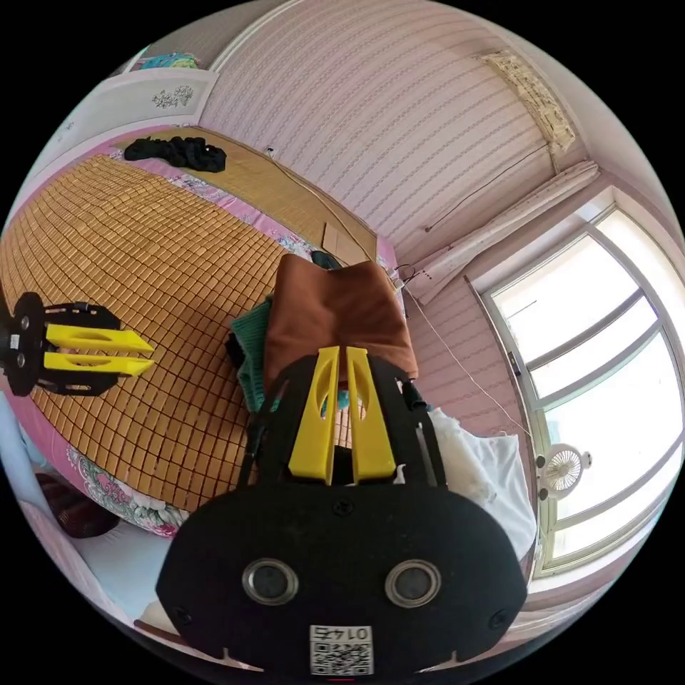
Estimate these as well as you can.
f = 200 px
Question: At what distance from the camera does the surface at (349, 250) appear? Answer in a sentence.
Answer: From where the picture was taken, the surface at (349, 250) is about 107 cm away.

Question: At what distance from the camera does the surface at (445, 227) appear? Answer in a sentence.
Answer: From where the picture was taken, the surface at (445, 227) is about 149 cm away.

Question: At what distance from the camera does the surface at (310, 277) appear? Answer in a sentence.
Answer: From where the picture was taken, the surface at (310, 277) is about 39 cm away.

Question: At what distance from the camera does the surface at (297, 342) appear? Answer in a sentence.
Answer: From where the picture was taken, the surface at (297, 342) is about 32 cm away.

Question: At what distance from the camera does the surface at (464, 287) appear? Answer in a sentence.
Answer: From where the picture was taken, the surface at (464, 287) is about 158 cm away.

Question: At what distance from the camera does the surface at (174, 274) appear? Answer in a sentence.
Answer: From where the picture was taken, the surface at (174, 274) is about 40 cm away.

